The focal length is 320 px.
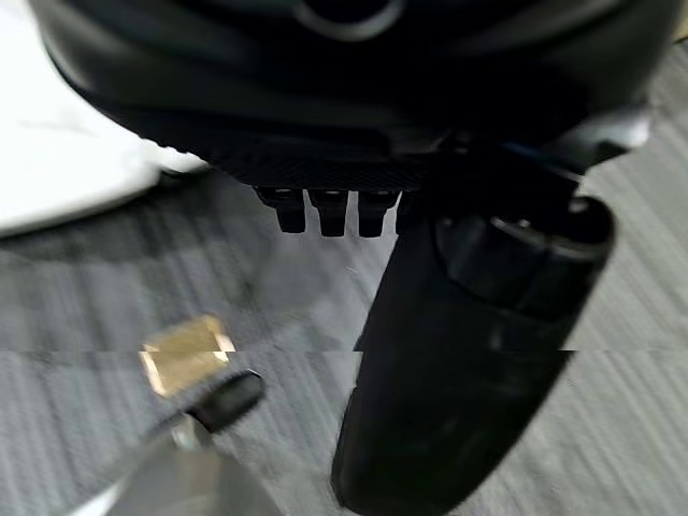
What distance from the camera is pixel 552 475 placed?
2.100ft

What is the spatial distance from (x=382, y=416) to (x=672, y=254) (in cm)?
110.0

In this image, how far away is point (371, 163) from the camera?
0.065 metres

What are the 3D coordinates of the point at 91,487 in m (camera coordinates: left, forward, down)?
(0.430, 0.517, 0.342)

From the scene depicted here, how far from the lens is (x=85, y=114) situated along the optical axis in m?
0.301

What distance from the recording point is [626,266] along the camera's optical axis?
0.801 metres

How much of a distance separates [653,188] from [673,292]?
0.971ft

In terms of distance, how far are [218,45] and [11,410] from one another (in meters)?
0.794

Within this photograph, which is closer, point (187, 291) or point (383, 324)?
point (383, 324)

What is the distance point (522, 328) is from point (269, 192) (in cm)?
9.2

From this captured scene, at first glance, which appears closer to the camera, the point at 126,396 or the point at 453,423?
the point at 453,423

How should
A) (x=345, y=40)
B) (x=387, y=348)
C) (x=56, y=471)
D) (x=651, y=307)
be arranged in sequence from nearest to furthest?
1. (x=345, y=40)
2. (x=387, y=348)
3. (x=56, y=471)
4. (x=651, y=307)

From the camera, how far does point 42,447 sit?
52.4cm

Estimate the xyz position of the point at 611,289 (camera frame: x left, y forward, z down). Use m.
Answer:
(-0.595, 0.777, 0.039)

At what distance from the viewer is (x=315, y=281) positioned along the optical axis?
0.682 meters

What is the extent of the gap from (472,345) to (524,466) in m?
0.753

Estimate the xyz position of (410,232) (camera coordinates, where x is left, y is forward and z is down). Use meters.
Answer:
(-0.009, 0.057, -0.007)

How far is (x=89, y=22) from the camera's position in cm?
4.3

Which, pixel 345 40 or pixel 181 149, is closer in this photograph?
pixel 345 40

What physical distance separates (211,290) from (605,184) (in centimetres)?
101.5

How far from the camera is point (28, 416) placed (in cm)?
53.5

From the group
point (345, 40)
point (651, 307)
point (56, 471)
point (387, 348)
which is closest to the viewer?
point (345, 40)

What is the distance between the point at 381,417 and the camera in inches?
2.68
